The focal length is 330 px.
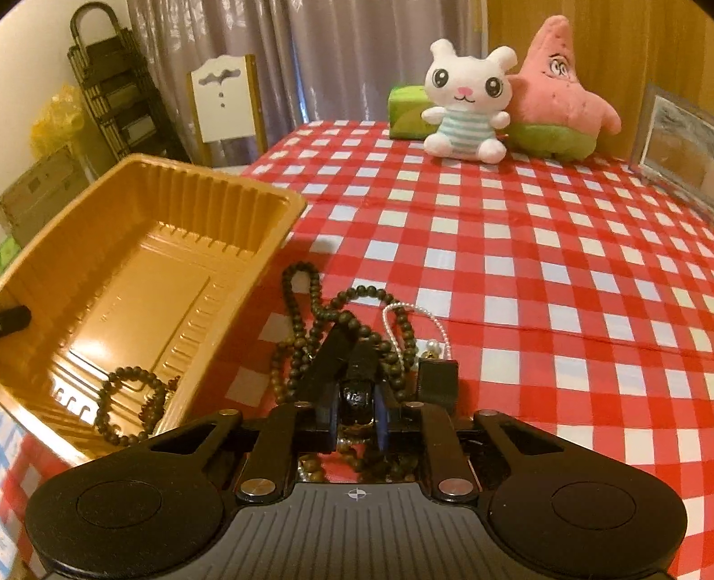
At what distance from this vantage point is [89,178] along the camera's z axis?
1274mm

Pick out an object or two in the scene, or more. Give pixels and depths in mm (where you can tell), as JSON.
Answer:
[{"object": "pink starfish plush", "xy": [556, 87], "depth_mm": 350}, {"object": "tray", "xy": [154, 277], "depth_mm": 276}, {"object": "white pearl string", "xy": [416, 313]}, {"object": "red-checked table", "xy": [538, 268], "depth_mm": 270}, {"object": "dark bead bracelet", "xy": [127, 403]}, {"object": "green tissue pack", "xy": [407, 110], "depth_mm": 461}]

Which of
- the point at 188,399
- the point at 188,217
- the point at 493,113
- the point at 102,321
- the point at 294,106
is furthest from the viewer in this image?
the point at 294,106

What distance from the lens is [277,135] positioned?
1511mm

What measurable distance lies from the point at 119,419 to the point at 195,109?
4.959 ft

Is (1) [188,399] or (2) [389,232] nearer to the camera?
(1) [188,399]

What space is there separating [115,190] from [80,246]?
0.225 feet

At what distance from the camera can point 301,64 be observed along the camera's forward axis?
1.257 metres

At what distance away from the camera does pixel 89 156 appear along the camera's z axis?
1238 mm

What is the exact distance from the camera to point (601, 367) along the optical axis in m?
0.190

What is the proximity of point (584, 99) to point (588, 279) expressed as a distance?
0.310m

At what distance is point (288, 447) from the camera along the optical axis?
0.068 meters

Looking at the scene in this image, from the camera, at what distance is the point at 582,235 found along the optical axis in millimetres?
299

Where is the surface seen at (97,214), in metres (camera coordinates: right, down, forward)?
(-0.250, -0.077, 0.249)

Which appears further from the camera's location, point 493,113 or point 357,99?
point 357,99

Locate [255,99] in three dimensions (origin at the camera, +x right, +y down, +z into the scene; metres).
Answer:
(-0.407, -0.773, 1.164)

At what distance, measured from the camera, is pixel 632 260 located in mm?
265

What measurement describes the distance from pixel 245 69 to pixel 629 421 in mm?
1482
